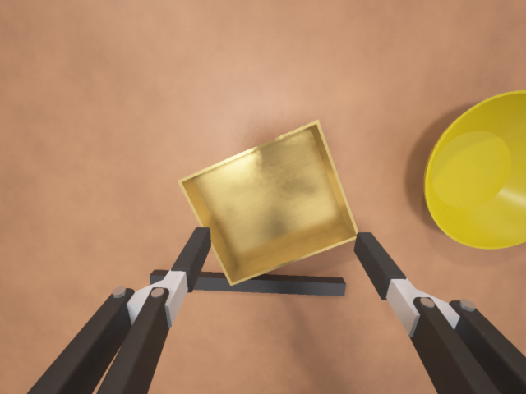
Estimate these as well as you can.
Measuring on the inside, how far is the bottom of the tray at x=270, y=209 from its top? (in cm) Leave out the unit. 3
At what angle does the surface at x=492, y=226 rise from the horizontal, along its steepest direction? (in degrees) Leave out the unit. 51
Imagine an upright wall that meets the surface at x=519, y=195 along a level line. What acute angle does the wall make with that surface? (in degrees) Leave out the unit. 43
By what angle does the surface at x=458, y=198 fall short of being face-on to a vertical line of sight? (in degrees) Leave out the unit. 0
